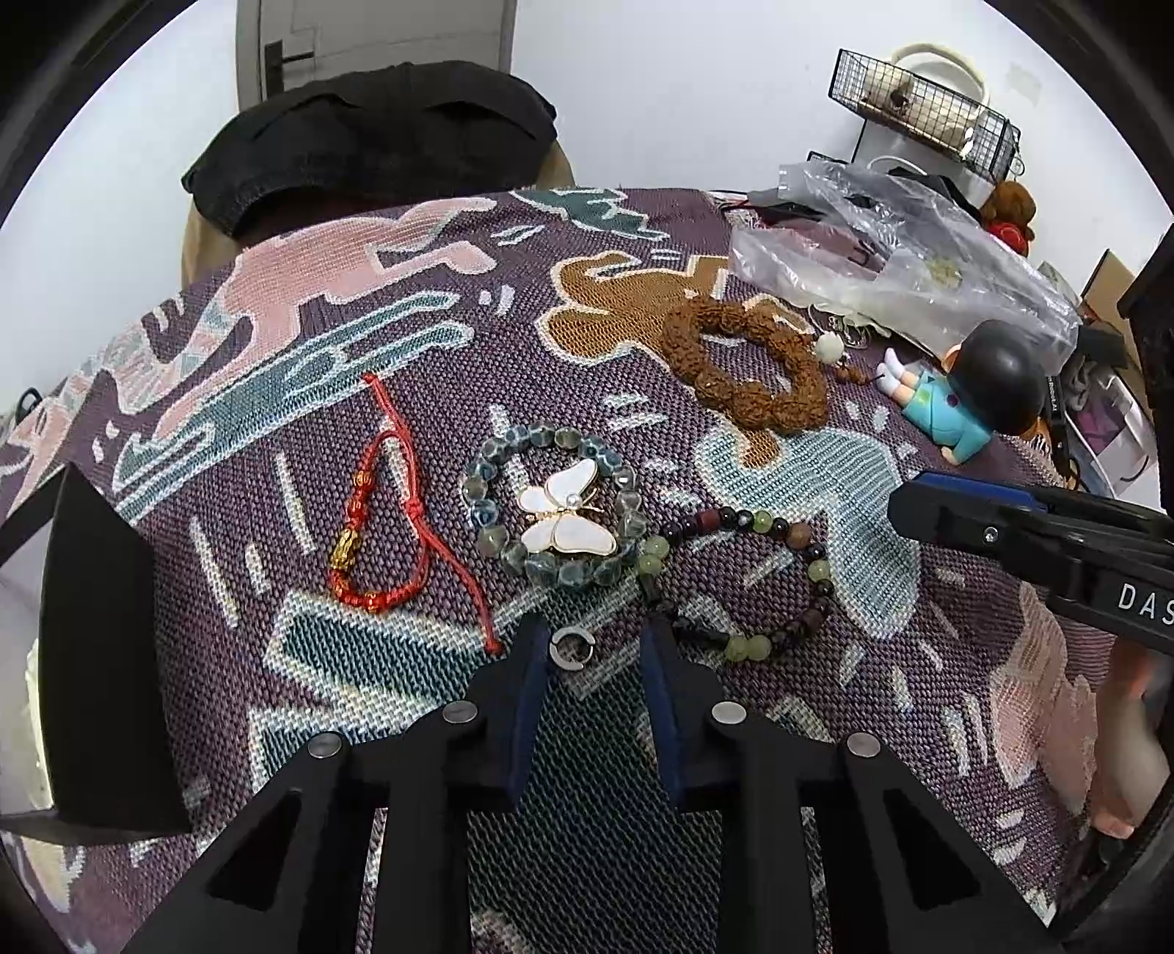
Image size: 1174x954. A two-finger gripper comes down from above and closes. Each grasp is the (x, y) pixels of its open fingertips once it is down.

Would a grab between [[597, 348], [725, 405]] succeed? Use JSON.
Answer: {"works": false, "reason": "finger_hits_object"}

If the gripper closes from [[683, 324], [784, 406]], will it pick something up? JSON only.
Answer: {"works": false, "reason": "too_narrow"}

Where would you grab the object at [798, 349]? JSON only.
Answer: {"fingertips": [[765, 374], [839, 412]]}

